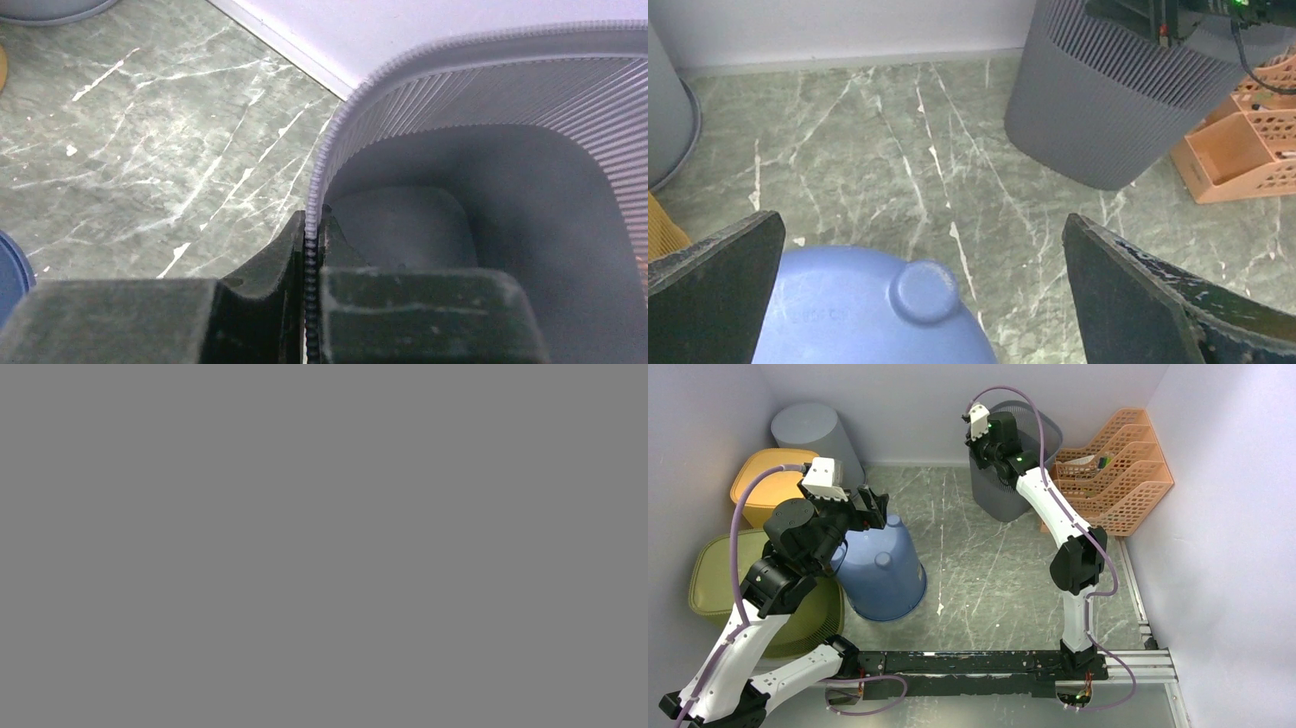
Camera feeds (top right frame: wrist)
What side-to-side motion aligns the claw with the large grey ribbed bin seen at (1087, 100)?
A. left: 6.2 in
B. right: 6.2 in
B
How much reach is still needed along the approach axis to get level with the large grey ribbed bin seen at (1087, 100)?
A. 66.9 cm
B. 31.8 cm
B
